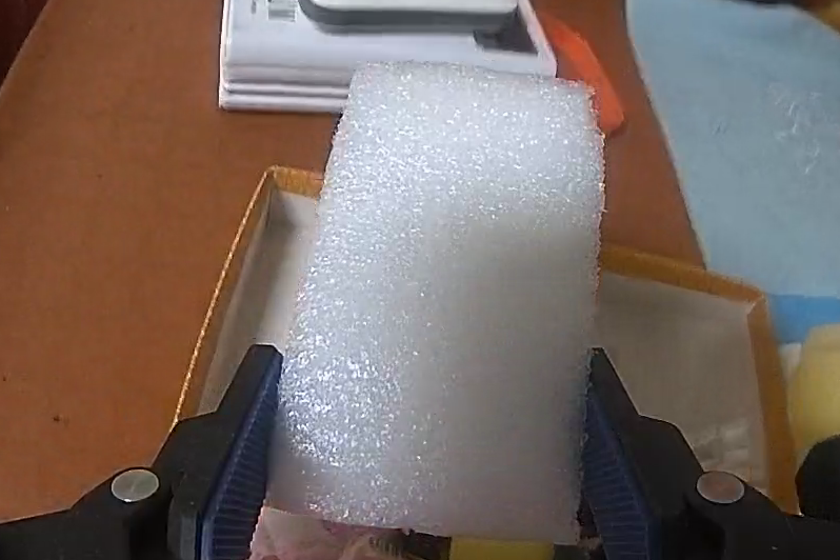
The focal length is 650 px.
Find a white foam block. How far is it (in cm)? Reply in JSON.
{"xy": [441, 337], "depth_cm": 10.6}
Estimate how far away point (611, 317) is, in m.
0.25
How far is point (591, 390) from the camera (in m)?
0.10
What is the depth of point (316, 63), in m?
0.25
